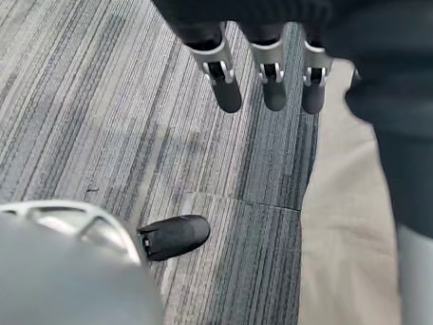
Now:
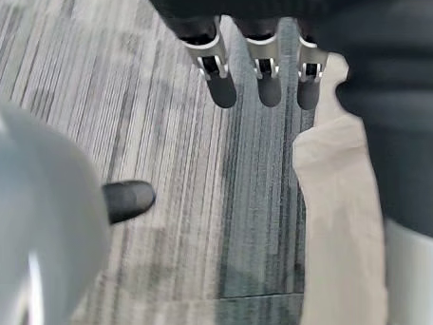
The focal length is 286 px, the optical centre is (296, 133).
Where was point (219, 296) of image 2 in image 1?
[239, 197]
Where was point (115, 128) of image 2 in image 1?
[171, 47]
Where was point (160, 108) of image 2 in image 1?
hidden
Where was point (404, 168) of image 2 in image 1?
on the gripper
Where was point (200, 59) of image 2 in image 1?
on the gripper
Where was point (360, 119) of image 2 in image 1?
on the gripper
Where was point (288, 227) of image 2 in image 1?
[302, 155]
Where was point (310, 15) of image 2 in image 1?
on the gripper
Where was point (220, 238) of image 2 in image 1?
[244, 150]
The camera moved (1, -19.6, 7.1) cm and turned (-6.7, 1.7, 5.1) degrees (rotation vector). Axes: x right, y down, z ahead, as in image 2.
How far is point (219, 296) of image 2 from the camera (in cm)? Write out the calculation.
In image 1: (239, 197)
Lens distortion: small
Corrected for the turn = (239, 197) rotated by (6.7, -1.7, -5.1) degrees = (236, 168)
Shift in y = 168 - 296 = -128 px
Pixels from centre = 168 - 133 = 35 px
Depth = (focal length * move down - pixels from centre * move ahead) / shift = (286 * (-19.6) - 35 * 7.1) / (-128) = (-5605.6 - 248.5) / (-128) = -5854.1 / (-128) = 45.7 cm
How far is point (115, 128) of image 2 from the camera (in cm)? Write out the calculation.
In image 1: (171, 47)
Lens distortion: small
Corrected for the turn = (171, 47) rotated by (6.7, -1.7, -5.1) degrees = (146, 20)
Shift in y = 20 - 128 = -108 px
Pixels from centre = 20 - 133 = -113 px
Depth = (focal length * move down - pixels from centre * move ahead) / shift = (286 * (-19.6) - (-113) * 7.1) / (-108) = (-5605.6 - (-802.3)) / (-108) = -4803.3 / (-108) = 44.5 cm
